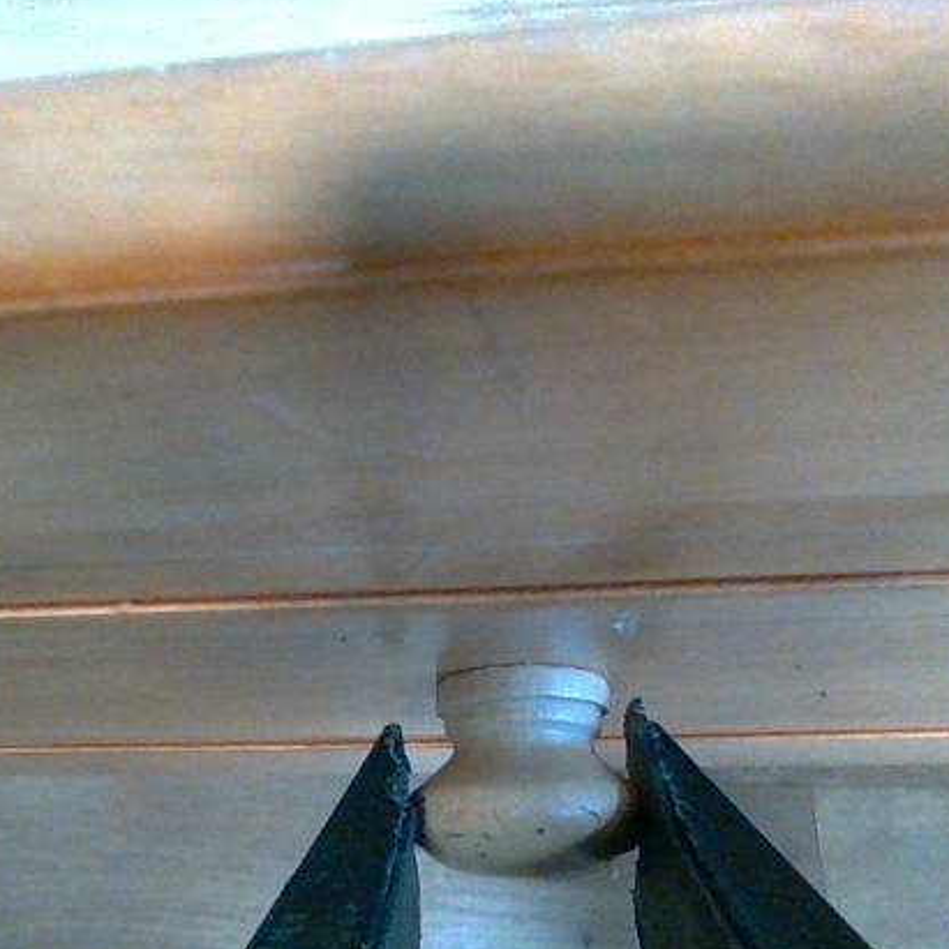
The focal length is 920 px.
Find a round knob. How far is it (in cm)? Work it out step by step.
Location: (522, 802)
Edges: (512, 665), (529, 875)
Size in the image = sqrt((529 - 512)^2 + (875 - 665)^2) = 211 px
Actual size: about 2.1 cm
Distance from the camera = focal length * actual size / size in the image = 920 * 2.1 / 211 = 9.2 cm
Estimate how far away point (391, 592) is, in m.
0.075
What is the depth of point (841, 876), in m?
0.399
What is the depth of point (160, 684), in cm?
9.6
